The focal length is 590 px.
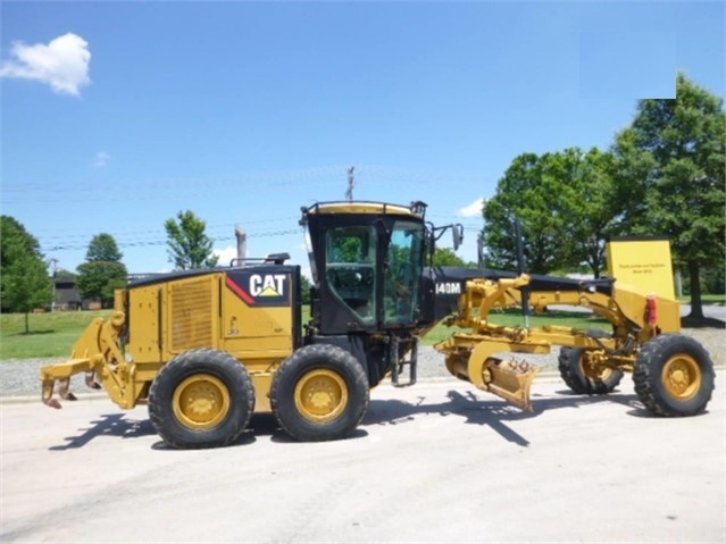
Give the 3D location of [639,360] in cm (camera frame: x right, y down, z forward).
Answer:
(384, 123, 824)

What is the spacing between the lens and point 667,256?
32.3 feet

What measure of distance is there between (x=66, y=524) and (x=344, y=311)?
4.07 m

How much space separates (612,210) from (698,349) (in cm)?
2129

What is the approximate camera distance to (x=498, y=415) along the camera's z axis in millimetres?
8500

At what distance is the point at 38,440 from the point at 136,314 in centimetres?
211

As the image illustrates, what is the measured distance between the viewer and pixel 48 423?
8.92 meters

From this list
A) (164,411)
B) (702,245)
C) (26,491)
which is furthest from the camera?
(702,245)

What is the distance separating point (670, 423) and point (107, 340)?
7.47 metres

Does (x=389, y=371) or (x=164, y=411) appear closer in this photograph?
(x=164, y=411)

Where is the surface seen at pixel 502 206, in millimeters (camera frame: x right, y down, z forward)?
(10266, -4841, 43531)

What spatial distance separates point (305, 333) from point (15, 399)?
20.1 ft

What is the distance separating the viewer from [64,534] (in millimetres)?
4539

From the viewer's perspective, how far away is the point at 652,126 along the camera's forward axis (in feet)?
83.0

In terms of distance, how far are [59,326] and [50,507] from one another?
3780 centimetres

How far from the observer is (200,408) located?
281 inches

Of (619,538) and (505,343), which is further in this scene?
(505,343)

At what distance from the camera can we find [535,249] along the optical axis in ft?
131

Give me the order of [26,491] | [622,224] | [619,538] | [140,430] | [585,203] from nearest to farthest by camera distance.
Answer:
[619,538]
[26,491]
[140,430]
[622,224]
[585,203]

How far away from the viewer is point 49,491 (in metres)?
5.60

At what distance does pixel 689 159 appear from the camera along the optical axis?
2377 centimetres

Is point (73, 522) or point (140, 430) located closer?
point (73, 522)

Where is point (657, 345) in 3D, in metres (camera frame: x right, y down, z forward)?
(4.12, 1.03, 8.30)
